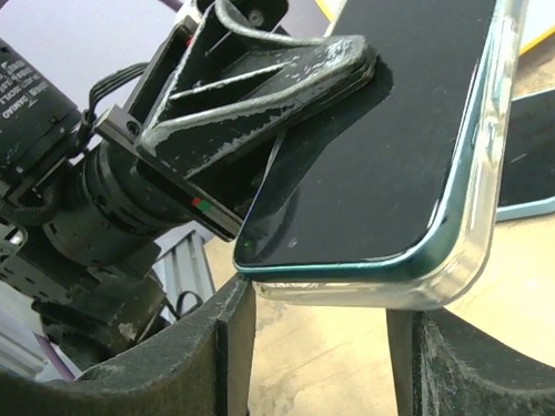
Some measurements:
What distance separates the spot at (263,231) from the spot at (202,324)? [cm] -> 3.7 cm
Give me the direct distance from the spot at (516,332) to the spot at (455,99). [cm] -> 23.4 cm
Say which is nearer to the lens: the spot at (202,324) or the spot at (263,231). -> the spot at (202,324)
